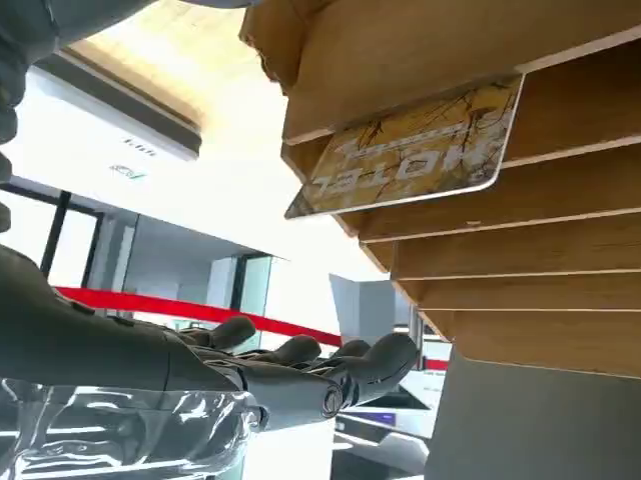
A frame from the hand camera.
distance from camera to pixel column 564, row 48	9.1 cm
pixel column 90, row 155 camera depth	30.1 cm
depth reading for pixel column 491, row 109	9.5 cm
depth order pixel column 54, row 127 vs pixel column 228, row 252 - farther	Pixel column 228, row 252
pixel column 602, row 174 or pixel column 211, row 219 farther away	Pixel column 211, row 219
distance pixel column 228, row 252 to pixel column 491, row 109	401.1 cm
